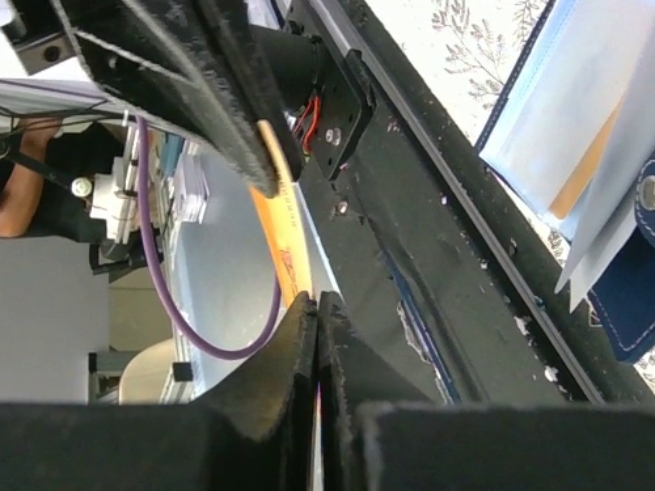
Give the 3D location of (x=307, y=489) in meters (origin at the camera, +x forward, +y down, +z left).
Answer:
(0.065, 0.028, 0.002)

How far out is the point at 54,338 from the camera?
2.153 meters

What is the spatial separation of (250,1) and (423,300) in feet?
1.512

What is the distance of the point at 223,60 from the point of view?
14.8 cm

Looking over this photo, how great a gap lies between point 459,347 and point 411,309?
0.140 ft

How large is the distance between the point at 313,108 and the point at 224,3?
12.38 inches

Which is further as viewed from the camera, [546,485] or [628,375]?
[628,375]

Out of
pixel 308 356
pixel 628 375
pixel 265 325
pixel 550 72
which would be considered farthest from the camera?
pixel 265 325

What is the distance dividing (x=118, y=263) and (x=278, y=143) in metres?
1.711

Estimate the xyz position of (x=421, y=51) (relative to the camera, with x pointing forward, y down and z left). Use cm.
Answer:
(35.2, -12.2, -5.9)

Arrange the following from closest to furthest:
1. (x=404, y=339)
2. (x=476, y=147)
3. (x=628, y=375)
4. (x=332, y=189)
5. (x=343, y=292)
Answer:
(x=628, y=375)
(x=476, y=147)
(x=404, y=339)
(x=343, y=292)
(x=332, y=189)

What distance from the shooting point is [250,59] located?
0.149 metres

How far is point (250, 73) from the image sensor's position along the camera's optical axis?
149 millimetres

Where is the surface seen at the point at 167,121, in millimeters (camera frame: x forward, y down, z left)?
(177, -39, 51)

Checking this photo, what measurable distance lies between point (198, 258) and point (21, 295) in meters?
1.702

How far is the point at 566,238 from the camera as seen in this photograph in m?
0.233

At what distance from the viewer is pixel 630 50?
0.680ft

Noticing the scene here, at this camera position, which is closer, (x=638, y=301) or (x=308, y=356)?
(x=308, y=356)

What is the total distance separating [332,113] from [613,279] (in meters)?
0.295

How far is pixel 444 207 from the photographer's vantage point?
0.320m

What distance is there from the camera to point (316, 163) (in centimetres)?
46.5

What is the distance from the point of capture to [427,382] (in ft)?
1.034
